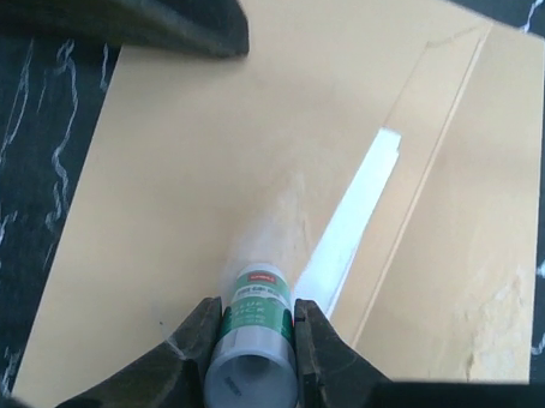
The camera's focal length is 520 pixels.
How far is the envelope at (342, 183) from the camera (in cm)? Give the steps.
Actual span ≈ 15.8 cm
Edge pixels: (78, 183), (537, 183)
Span in the image = 537 − 78 = 459 px
Depth = focal length × actual span / span in the image = 520 × 15.8 / 459 = 17.9 cm
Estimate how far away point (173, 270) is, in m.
0.183
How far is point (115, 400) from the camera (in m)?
0.076
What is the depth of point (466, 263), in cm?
18.4
